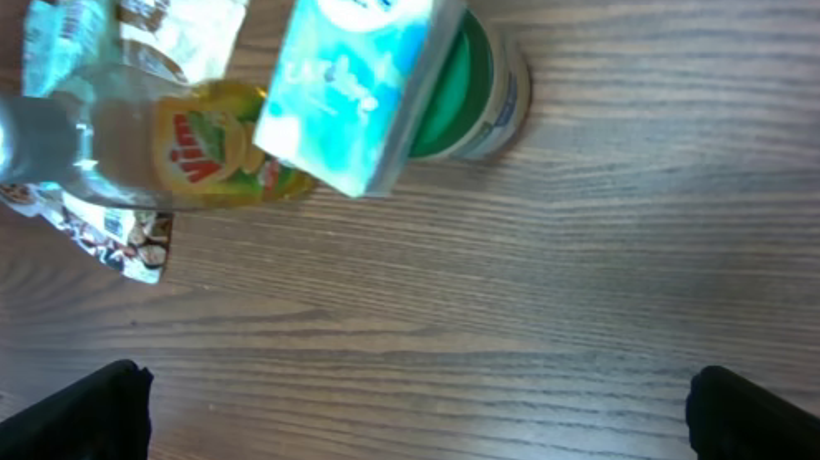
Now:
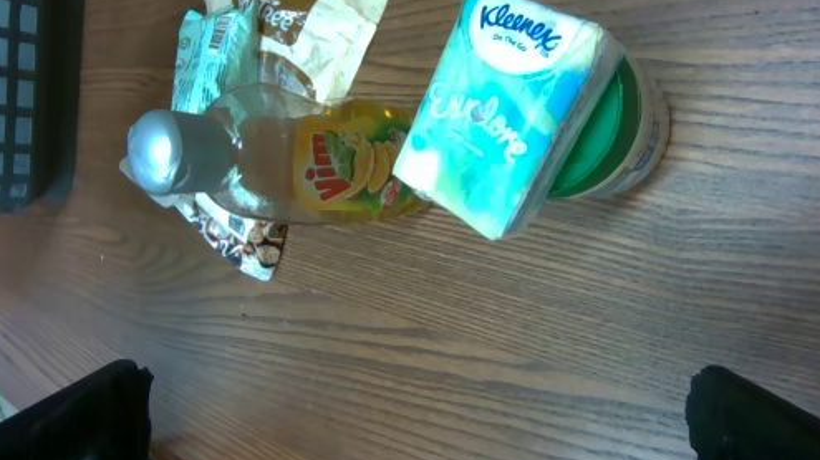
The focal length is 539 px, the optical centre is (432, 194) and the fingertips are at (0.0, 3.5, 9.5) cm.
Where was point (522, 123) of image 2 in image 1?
[372, 79]
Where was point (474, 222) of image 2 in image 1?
[338, 183]
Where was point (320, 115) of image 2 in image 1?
[182, 95]
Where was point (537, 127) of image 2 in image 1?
[386, 82]
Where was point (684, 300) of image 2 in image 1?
[557, 247]
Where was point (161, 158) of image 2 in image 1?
out of view
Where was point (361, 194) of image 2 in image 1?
[236, 175]
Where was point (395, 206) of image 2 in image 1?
[276, 187]
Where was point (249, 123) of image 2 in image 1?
[96, 104]
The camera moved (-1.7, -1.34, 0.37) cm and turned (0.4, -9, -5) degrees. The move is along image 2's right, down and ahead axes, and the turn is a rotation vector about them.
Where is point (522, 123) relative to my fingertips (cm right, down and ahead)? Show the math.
Same point in image 1: (372, 79)
Lens distortion: small
With the camera's turn undone = (372, 79) rotated by (-0.4, 9, 5) degrees = (467, 82)
Disparity in x = 467 - 522 = -55 px
Pixels from centre = 467 - 432 = 35 px
Depth = (focal length * move right - pixels from centre * move ahead) / disparity = (539 * (-1.7) - 35 * 0.37) / (-55) = (-916.3 - 12.95) / (-55) = -929.25 / (-55) = 16.9 cm
Right of the camera = (x - centre x) * depth / focal length = (522 - 432) * 16.9 / 539 = 2.8 cm
Down from the camera = (y - centre y) * depth / focal length = (123 - 194) * 16.9 / 539 = -2.2 cm
From the fingertips = (right, down, depth) - fingertips = (2.8, -2.2, 16.9) - (0.0, 3.5, 9.5) = (2.8, -5.7, 7.4) cm
Between the fingers? no
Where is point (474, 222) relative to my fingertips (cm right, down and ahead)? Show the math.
Same point in image 1: (338, 183)
Lens distortion: small
With the camera's turn undone = (338, 183) rotated by (-0.4, 9, 5) degrees = (425, 183)
Disparity in x = 425 - 474 = -49 px
Pixels from centre = 425 - 432 = -7 px
Depth = (focal length * move right - pixels from centre * move ahead) / disparity = (539 * (-1.7) - (-7) * 0.37) / (-49) = (-916.3 - (-2.59)) / (-49) = -913.71 / (-49) = 18.6 cm
Right of the camera = (x - centre x) * depth / focal length = (474 - 432) * 18.6 / 539 = 1.4 cm
Down from the camera = (y - centre y) * depth / focal length = (222 - 194) * 18.6 / 539 = 1.0 cm
From the fingertips = (right, down, depth) - fingertips = (1.4, 1.0, 18.6) - (0.0, 3.5, 9.5) = (1.4, -2.5, 9.1) cm
Between the fingers? no
